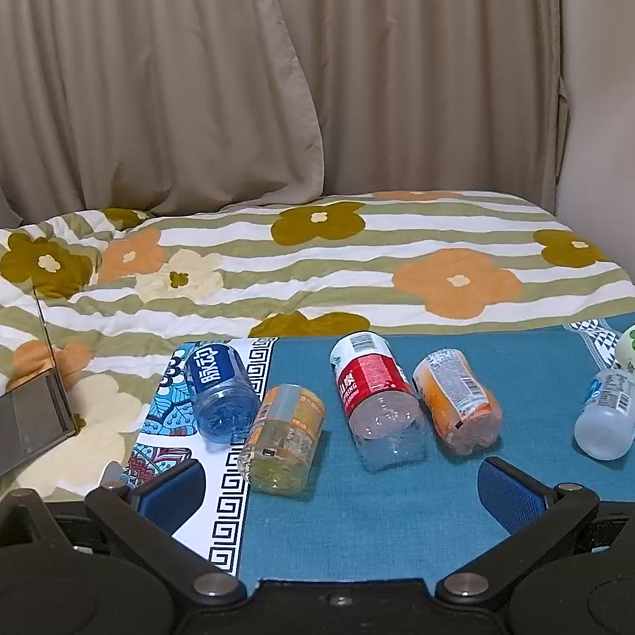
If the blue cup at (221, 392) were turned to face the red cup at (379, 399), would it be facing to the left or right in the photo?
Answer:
right
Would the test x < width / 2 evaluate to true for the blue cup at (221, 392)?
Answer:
yes
